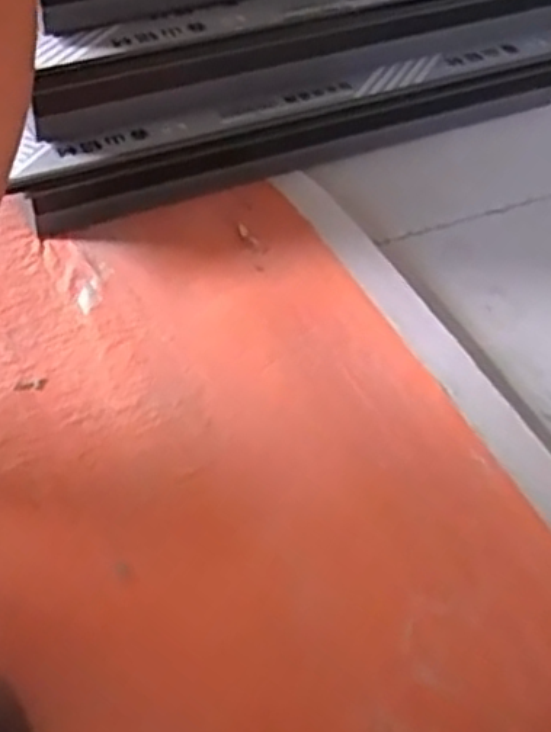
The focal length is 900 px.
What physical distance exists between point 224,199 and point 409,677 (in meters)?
0.390

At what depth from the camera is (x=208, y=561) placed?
0.509m

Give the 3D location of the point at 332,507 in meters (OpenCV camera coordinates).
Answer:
(0.031, 0.077, 0.536)

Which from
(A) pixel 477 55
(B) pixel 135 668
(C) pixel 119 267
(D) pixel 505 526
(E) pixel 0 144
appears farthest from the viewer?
(A) pixel 477 55

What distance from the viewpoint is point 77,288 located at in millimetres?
645

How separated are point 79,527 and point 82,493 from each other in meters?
0.021

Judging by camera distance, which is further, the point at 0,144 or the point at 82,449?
the point at 82,449

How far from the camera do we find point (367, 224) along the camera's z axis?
722 millimetres

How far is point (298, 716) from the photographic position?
458 mm

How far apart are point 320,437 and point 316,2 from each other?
1.077 ft

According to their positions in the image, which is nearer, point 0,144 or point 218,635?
point 0,144

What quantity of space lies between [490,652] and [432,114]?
1.571ft

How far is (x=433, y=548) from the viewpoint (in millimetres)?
520

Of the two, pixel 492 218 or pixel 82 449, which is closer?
pixel 82 449

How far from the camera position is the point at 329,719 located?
17.99 inches

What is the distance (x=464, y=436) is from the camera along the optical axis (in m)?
0.568

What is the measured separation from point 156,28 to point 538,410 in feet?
1.201

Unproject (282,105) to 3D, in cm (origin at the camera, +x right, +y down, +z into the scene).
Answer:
(0.6, -20.8, 70.0)

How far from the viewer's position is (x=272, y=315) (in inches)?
24.77

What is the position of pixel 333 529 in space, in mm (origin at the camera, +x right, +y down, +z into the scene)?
(31, 87, 525)

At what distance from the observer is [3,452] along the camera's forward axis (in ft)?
1.762

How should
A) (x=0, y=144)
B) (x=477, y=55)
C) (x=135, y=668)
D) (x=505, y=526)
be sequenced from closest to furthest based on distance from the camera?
(x=0, y=144) → (x=135, y=668) → (x=505, y=526) → (x=477, y=55)

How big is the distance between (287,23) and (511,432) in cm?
32.9
